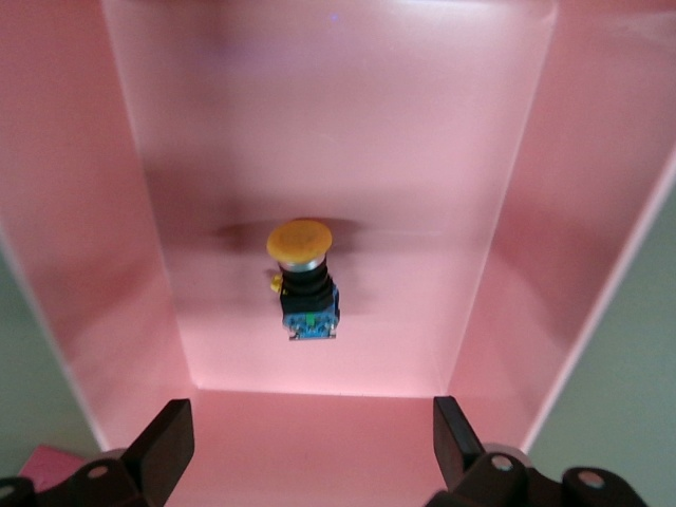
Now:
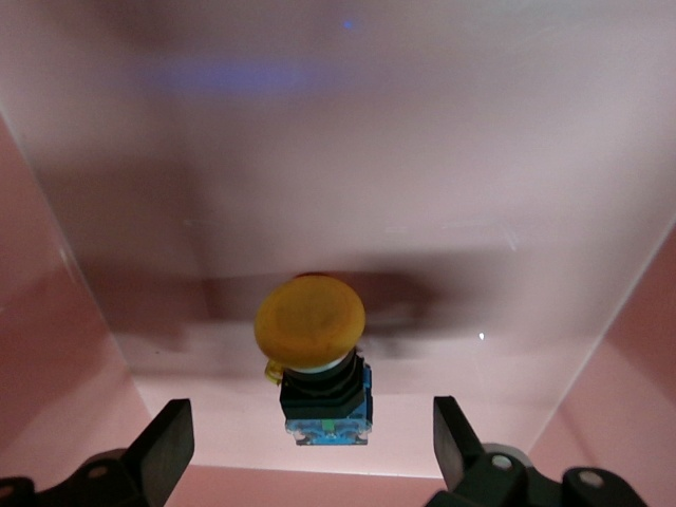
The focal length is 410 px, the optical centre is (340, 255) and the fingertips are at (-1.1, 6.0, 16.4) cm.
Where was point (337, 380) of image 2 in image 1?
[316, 281]
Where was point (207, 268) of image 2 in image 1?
[236, 215]
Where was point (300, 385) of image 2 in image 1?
[293, 284]
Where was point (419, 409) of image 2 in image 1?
[374, 327]
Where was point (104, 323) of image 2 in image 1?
[160, 260]
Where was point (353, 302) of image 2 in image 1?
[326, 231]
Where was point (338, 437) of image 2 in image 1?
[316, 332]
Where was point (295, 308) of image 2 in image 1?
[291, 234]
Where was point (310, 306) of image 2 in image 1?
[300, 232]
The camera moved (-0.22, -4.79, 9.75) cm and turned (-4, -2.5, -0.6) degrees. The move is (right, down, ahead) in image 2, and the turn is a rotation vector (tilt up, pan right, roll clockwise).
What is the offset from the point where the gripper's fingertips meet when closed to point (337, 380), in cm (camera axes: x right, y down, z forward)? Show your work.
Same point in image 1: (316, 281)
Lens distortion: small
With the camera's turn undone = (316, 281) rotated by (4, 2.5, 0.6) degrees = (334, 252)
Parallax in y = 252 - 380 = -128 px
Pixels from centre = 252 - 255 = -3 px
Depth = (focal length * move down - pixels from centre * move ahead) / parallax = (410 * (-4.79) - (-3) * 9.75) / (-128) = (-1963.9 - (-29.25)) / (-128) = -1934.65 / (-128) = 15.1 cm
Right of the camera = (x - centre x) * depth / focal length = (337 - 340) * 15.1 / 410 = -0.1 cm
Down from the camera = (y - centre y) * depth / focal length = (380 - 255) * 15.1 / 410 = 4.6 cm
Offset = (right, down, depth) - fingertips = (-0.1, 4.6, 15.1) - (-1.1, 6.0, 16.4) = (1.0, -1.4, -1.3) cm
Between the fingers? maybe
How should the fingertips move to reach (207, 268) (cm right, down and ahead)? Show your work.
Same point in image 1: (236, 215)
Lens distortion: small
With the camera's turn undone = (236, 215) rotated by (4, 2.5, 0.6) degrees = (255, 185)
Parallax in y = 185 - 268 = -83 px
Pixels from centre = 185 - 255 = -70 px
Depth = (focal length * move down - pixels from centre * move ahead) / parallax = (410 * (-4.79) - (-70) * 9.75) / (-83) = (-1963.9 - (-682.5)) / (-83) = -1281.4 / (-83) = 15.4 cm
Right of the camera = (x - centre x) * depth / focal length = (207 - 340) * 15.4 / 410 = -5.0 cm
Down from the camera = (y - centre y) * depth / focal length = (268 - 255) * 15.4 / 410 = 0.5 cm
Offset = (right, down, depth) - fingertips = (-5.0, 0.5, 15.4) - (-1.1, 6.0, 16.4) = (-3.9, -5.5, -1.0) cm
Between the fingers? no
